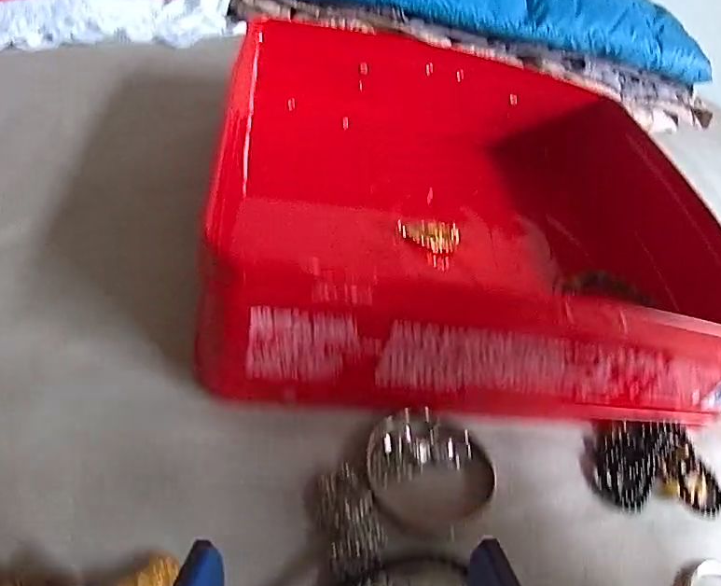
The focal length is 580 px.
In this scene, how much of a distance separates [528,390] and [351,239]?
0.386ft

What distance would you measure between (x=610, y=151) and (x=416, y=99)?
0.442 ft

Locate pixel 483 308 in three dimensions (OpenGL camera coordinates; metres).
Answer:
(0.038, -0.004, -0.174)

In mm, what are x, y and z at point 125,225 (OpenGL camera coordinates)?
(-110, 36, -256)

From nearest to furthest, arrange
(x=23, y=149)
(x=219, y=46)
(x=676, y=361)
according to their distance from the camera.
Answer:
(x=676, y=361) → (x=23, y=149) → (x=219, y=46)

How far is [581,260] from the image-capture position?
321 mm

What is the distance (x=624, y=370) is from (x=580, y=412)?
0.097ft

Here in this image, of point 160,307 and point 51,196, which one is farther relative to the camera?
point 51,196

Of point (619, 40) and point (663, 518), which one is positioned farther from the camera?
point (619, 40)

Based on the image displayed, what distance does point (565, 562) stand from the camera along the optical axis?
0.182 metres

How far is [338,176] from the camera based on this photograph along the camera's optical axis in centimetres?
32.1

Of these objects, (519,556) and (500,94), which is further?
(500,94)

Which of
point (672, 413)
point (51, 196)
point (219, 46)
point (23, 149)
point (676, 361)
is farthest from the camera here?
point (219, 46)

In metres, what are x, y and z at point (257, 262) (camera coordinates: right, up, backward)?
(-0.028, 0.009, -0.156)

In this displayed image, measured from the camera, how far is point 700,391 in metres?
0.220

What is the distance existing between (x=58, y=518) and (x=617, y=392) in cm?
21.2

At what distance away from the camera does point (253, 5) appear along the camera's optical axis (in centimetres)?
47.6

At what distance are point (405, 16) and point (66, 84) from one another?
29.3cm

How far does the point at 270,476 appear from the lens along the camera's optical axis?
18.2 cm

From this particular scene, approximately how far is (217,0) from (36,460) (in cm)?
42.4

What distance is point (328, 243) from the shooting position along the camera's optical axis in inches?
10.84

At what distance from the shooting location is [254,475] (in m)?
0.181

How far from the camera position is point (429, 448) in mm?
203
